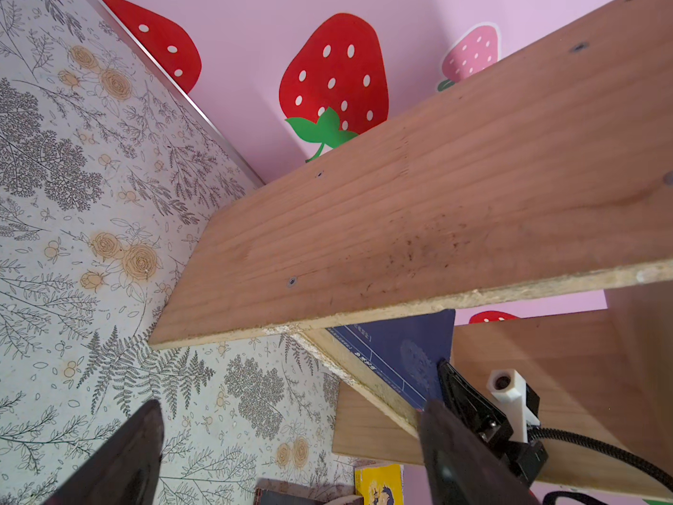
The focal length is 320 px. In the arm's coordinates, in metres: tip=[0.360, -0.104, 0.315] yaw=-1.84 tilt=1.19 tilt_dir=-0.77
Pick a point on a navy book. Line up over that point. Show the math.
Navy book: pixel (400, 347)
Spot straight below the gripper: (15, 411)
Error right in the image ~ 0.209 m
Error up in the image ~ 0.047 m
Image right, in the arm's axes = (cos(yaw), sin(yaw)) = (cos(-1.84), sin(-1.84)) = (-0.266, -0.964)
Image up, in the arm's axes = (-sin(yaw), cos(yaw)) = (0.964, -0.266)
Move = error right * image right + error up * image up = 0.209 * (-0.266, -0.964) + 0.047 * (0.964, -0.266) = (-0.010, -0.214) m
Target = tip + move = (0.360, -0.104) + (-0.010, -0.214) = (0.350, -0.318) m
Distance to move = sqrt((-0.010)**2 + (-0.214)**2) = 0.214 m
Lined up before moving (within 0.02 m)? 0.214 >= 0.02, so no
